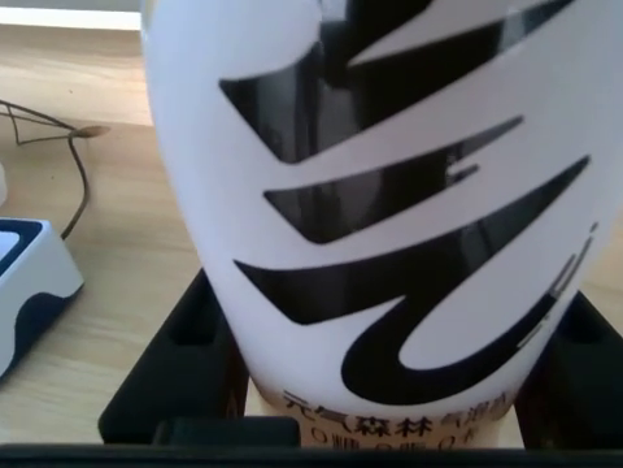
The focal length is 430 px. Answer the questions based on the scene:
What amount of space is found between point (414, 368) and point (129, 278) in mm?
359

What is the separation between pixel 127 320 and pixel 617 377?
33.4 cm

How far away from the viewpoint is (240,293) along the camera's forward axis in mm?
66

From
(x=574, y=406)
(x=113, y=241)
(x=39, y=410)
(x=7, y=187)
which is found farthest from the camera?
(x=7, y=187)

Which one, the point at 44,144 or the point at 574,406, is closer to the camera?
the point at 574,406

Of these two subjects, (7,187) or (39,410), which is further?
(7,187)

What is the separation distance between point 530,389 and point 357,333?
0.047 metres

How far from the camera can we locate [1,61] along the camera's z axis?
0.657 meters

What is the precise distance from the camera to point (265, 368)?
3.01 inches

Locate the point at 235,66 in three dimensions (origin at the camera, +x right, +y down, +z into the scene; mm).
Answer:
(-8, -18, 46)

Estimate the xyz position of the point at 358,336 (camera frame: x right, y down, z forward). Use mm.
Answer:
(7, 15, 61)

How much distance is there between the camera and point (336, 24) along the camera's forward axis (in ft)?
0.135

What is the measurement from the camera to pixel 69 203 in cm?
48.6

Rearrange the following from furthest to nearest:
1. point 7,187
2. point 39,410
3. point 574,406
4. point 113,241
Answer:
point 7,187
point 113,241
point 39,410
point 574,406

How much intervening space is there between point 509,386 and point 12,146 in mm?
741

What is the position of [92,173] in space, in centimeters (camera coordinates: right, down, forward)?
(-26.9, -7.5, 54.2)

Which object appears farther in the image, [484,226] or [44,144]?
[44,144]

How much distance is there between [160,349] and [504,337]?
0.198ft

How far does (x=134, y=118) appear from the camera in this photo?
647 mm

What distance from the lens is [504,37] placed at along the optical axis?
1.58 inches

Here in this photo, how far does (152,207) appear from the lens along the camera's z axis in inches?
18.56

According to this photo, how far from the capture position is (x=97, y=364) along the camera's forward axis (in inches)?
12.00

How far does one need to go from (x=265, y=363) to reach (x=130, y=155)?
1.854ft
